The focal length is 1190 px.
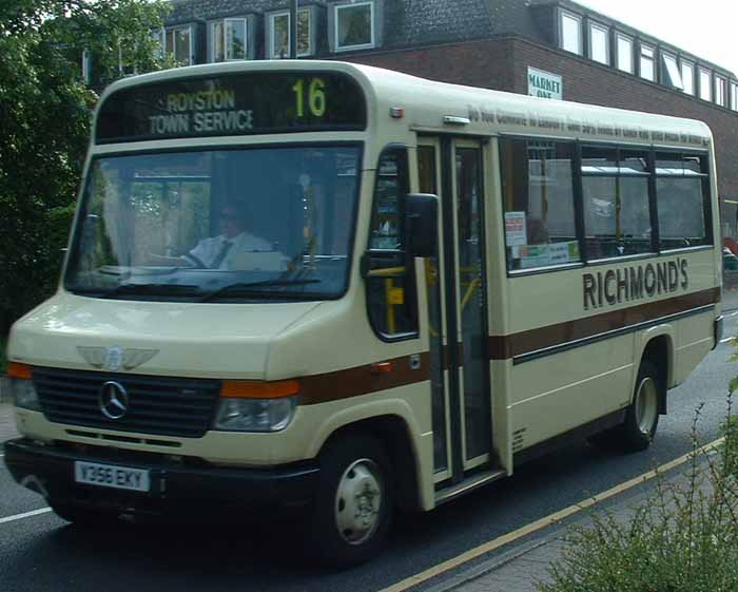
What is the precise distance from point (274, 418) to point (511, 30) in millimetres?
30235

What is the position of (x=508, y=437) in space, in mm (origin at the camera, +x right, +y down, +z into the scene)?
(927, 937, 7879)

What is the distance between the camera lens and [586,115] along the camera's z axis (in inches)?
375

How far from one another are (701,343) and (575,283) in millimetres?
3231

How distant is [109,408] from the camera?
20.8 feet

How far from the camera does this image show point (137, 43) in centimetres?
1967

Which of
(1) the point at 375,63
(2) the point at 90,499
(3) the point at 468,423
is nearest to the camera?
(2) the point at 90,499

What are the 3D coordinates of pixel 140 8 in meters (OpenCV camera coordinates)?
(-3.69, -4.63, 19.17)

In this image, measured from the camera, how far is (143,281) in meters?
6.86

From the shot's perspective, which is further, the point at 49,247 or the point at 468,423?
the point at 49,247

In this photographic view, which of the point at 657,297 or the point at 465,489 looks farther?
the point at 657,297

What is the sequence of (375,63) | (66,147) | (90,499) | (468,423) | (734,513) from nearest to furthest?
1. (734,513)
2. (90,499)
3. (468,423)
4. (66,147)
5. (375,63)

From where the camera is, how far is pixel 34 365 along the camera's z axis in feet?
21.9

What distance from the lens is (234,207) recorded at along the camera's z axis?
676 cm

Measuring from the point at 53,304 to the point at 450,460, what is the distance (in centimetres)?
261

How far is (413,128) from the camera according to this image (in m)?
7.02

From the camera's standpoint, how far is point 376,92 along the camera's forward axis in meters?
6.71

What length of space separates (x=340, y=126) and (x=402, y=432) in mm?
1800

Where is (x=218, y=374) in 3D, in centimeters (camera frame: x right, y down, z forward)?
(-76, 39, 598)

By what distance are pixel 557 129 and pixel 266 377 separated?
3.97 metres

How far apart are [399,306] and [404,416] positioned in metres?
0.63

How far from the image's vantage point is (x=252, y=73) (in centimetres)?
694

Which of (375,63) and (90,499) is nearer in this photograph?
(90,499)
